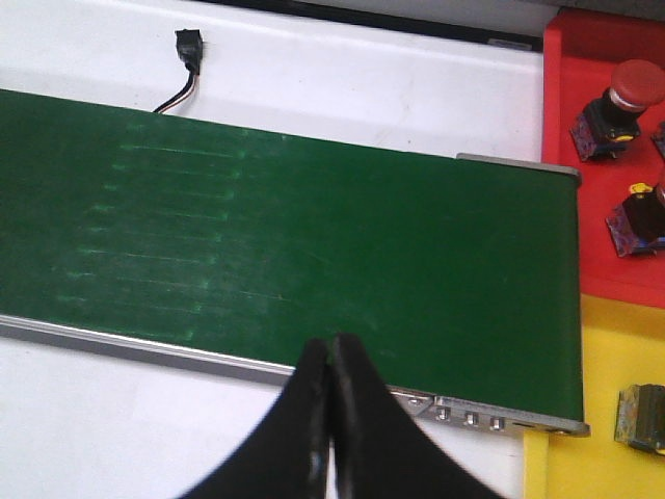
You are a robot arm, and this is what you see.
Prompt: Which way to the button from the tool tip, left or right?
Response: I'm going with right.

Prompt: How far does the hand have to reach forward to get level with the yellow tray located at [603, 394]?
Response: 179 millimeters.

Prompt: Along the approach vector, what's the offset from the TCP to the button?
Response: Roughly 146 millimeters ahead of the tips.

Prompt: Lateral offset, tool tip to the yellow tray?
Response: 172 millimeters to the right, more or less.

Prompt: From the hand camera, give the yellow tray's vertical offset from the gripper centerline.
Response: 139 millimeters down in the wrist view.

